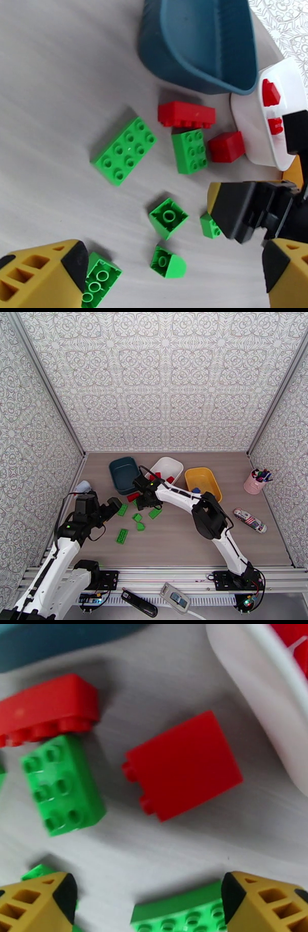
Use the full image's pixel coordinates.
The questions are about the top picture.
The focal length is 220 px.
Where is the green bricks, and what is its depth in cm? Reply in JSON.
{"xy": [122, 150], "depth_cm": 19.9}
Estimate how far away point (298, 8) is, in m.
0.368
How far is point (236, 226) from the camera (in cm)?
19.1
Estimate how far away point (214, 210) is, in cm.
21.2
